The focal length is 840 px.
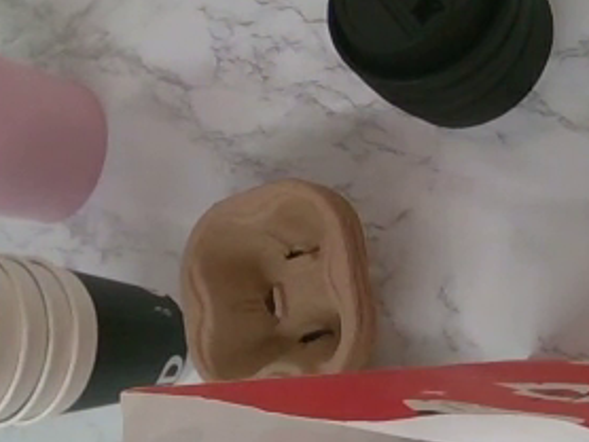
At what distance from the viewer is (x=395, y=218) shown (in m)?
0.443

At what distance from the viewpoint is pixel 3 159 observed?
51.4 cm

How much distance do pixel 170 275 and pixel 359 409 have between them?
0.365 metres

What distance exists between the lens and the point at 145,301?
0.474 metres

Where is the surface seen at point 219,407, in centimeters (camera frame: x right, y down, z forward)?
(-1.8, 4.3, 19.4)

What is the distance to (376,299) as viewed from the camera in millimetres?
442

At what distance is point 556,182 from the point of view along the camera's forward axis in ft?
1.299

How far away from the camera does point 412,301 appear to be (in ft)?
1.414

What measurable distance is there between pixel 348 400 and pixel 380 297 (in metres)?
0.261

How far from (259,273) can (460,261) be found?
109 millimetres

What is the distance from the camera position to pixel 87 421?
0.552 metres

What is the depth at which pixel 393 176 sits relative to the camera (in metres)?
0.446

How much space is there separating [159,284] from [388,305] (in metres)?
0.165

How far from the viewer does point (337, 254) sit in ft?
1.285

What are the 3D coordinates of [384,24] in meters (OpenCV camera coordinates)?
(0.040, -0.087, 0.368)

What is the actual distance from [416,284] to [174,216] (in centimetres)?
17.5

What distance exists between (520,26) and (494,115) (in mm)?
55

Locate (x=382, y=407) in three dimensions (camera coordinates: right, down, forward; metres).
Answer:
(0.018, 0.039, 0.175)
